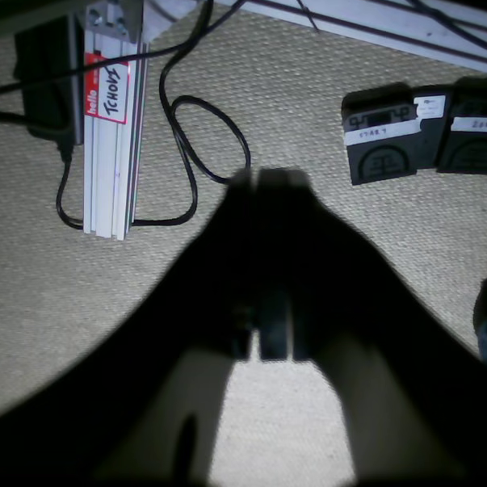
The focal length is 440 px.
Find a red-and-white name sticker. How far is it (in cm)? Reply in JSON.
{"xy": [108, 80], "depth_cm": 52.7}
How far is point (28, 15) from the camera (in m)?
0.284
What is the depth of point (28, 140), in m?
0.651
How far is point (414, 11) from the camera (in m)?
0.472
